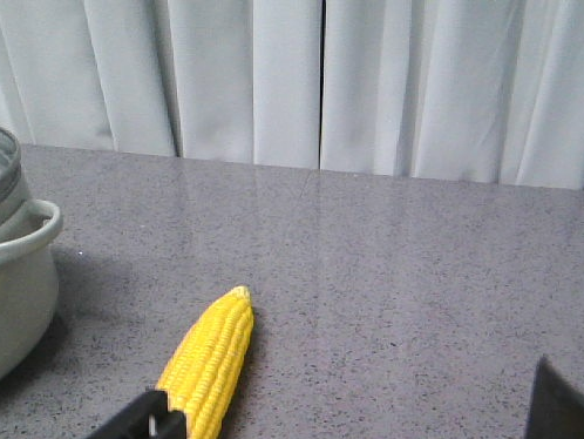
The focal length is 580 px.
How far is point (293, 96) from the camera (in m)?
0.743
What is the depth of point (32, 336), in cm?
41.9
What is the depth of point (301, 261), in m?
0.589
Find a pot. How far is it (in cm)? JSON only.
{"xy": [13, 225], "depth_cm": 37.8}
